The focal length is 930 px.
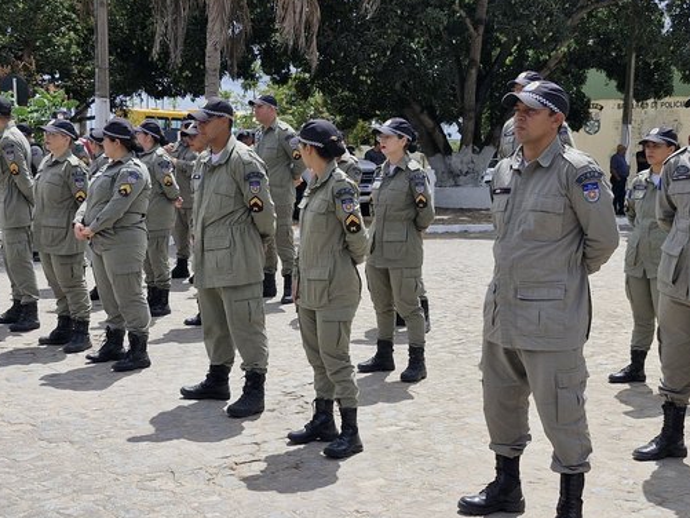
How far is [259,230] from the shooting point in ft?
18.7

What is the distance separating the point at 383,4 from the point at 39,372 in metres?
12.5

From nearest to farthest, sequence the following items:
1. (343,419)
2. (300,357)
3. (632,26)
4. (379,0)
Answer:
(343,419)
(300,357)
(379,0)
(632,26)

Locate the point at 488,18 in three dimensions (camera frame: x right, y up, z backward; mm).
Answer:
(2999, 5031, -19048)

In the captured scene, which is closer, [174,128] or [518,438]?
[518,438]

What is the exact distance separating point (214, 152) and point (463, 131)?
51.6 ft

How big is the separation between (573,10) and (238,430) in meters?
16.9

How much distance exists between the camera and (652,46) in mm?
20084

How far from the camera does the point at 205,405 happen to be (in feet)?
19.7

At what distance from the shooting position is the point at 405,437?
5.40 metres

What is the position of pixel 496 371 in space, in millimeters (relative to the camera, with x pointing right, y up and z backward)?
(671, -493, -4149)

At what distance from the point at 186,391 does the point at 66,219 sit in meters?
2.14

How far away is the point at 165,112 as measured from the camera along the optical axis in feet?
145

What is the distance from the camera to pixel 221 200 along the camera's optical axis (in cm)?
565

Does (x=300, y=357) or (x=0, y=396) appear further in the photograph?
(x=300, y=357)

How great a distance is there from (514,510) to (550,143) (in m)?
1.66

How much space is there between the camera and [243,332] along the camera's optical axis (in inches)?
226

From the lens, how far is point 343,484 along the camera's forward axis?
4661mm

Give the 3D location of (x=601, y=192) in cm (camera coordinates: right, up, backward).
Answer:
(107, 28, -387)

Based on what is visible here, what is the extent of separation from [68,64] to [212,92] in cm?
675

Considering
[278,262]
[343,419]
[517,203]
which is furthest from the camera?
[278,262]

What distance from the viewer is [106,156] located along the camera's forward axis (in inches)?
285

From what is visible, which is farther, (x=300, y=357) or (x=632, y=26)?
(x=632, y=26)
